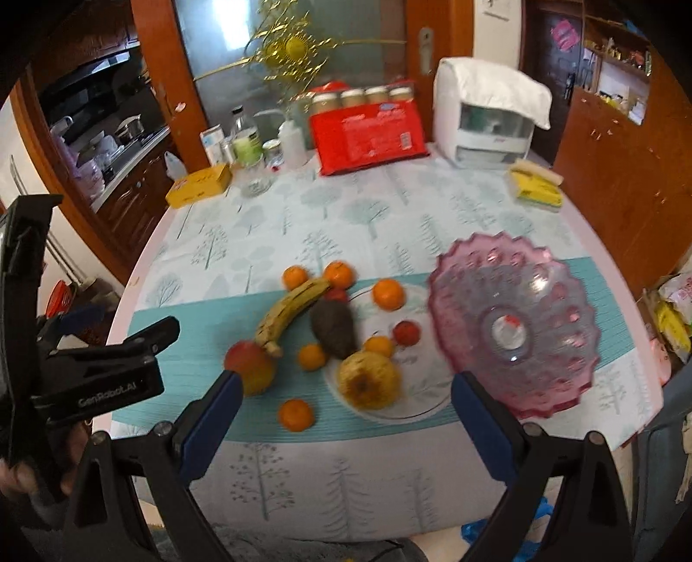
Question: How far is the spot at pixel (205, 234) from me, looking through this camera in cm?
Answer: About 51.7 centimeters.

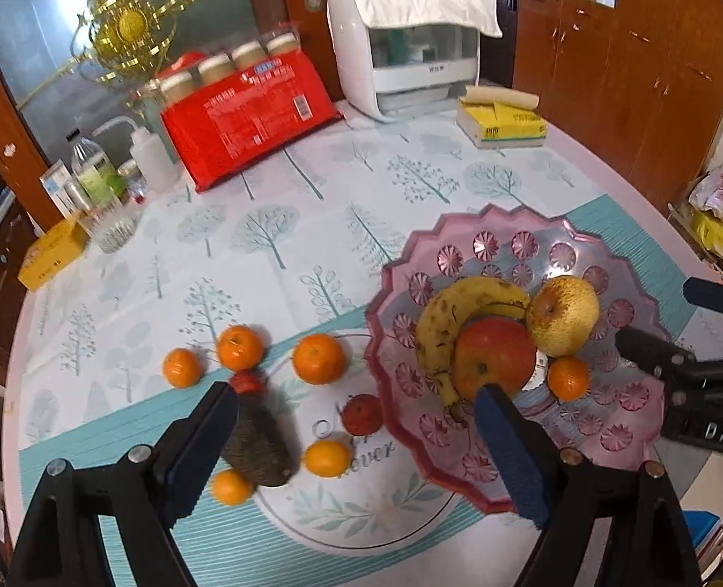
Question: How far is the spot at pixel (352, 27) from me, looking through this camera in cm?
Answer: About 39.7 centimeters.

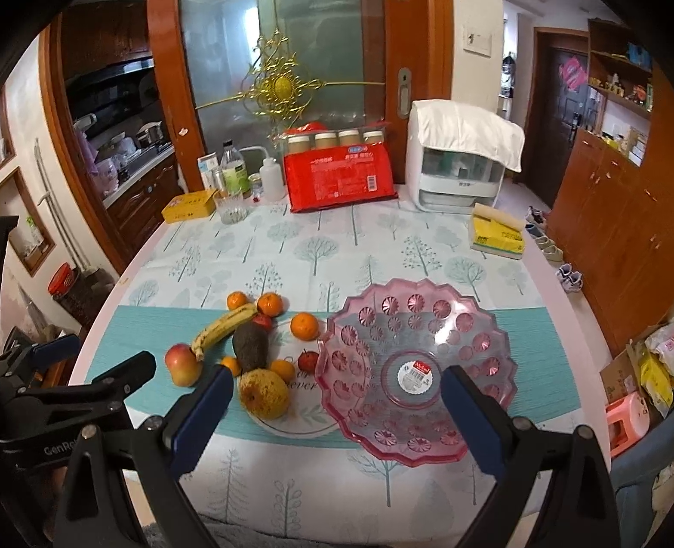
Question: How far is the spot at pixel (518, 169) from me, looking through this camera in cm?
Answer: About 52.1 centimeters.

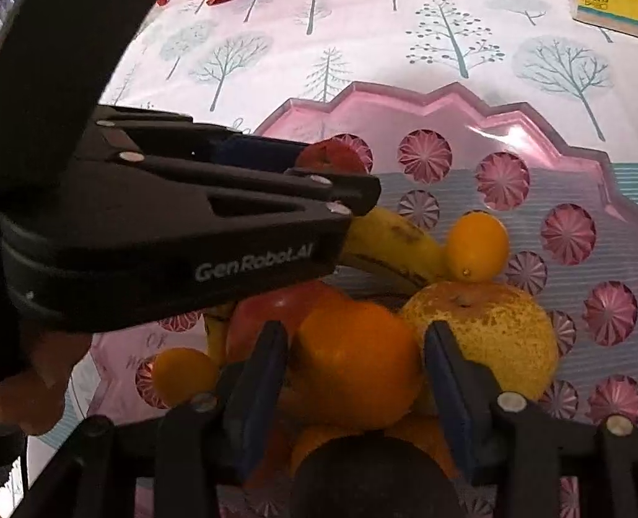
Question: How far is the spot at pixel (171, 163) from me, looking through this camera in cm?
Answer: About 9.0 centimeters.

